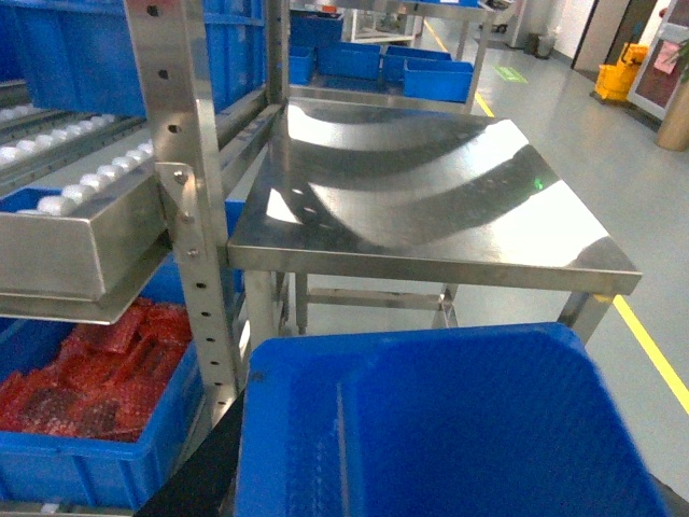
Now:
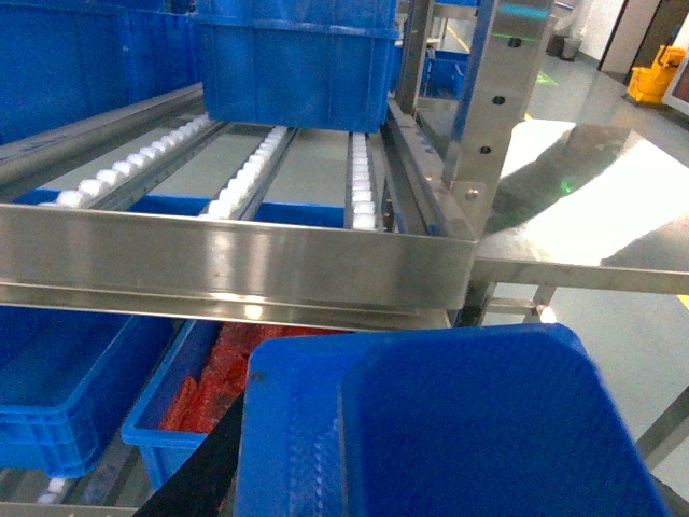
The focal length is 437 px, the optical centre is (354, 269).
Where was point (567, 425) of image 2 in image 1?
on the gripper
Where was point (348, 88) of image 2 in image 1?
hidden
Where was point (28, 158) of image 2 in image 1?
out of view
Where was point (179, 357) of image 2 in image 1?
[0, 351]
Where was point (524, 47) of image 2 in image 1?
[171, 17]
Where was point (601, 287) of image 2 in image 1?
[386, 274]
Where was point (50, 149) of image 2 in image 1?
out of view
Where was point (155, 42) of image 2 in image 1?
out of view
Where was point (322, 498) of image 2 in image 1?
on the gripper
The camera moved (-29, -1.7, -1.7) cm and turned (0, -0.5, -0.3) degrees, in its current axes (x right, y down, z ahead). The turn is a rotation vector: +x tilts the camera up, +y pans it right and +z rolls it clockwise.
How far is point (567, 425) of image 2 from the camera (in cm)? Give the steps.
In image 1: it moves with the camera, so can't triangulate
Depth by eye: about 6.8 cm
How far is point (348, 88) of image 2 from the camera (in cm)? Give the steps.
In image 1: hidden, so can't triangulate
Depth by eye: about 73.1 cm
